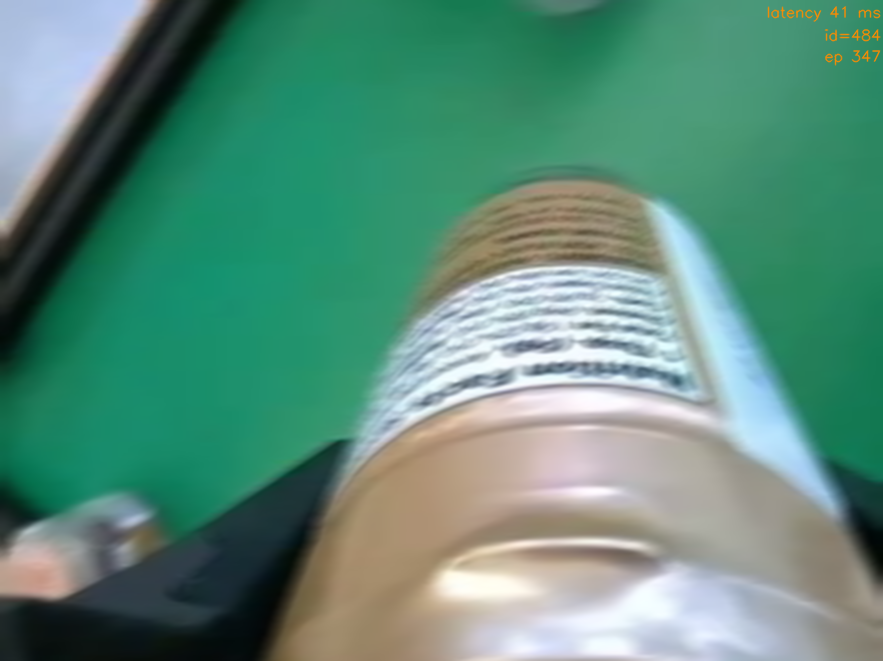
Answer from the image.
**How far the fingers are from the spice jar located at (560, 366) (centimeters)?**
About 4.0 cm

